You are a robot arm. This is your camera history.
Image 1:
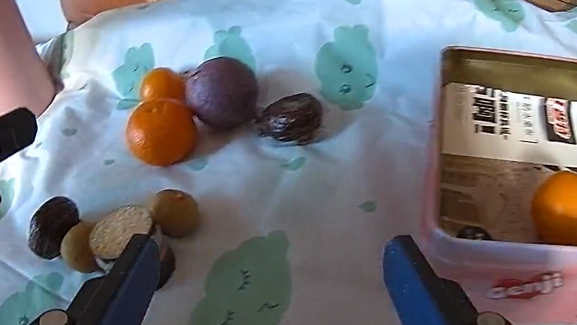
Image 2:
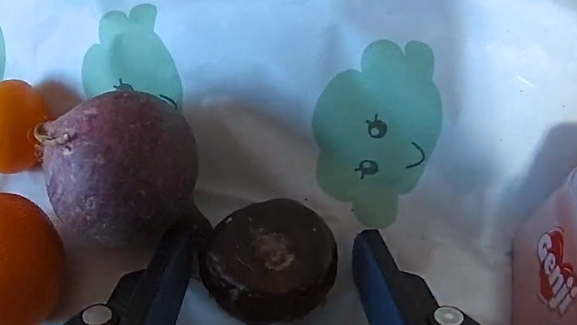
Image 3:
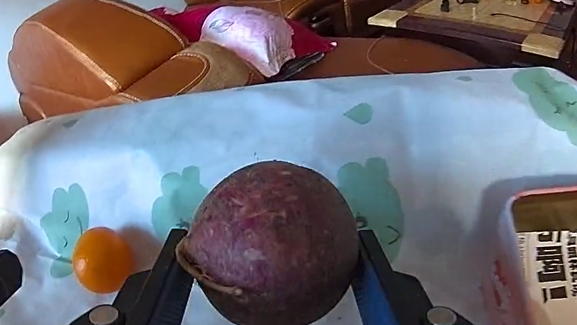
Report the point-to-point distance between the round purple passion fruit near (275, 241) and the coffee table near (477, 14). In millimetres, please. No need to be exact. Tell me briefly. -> Looks like 1597 mm.
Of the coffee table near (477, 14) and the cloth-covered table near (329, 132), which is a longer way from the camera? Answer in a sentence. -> It would be the coffee table.
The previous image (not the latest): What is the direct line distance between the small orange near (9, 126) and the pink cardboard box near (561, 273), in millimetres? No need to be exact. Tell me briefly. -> About 191 mm, straight-line.
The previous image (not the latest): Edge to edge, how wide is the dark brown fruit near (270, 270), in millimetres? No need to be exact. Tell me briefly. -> Maybe 37 mm.
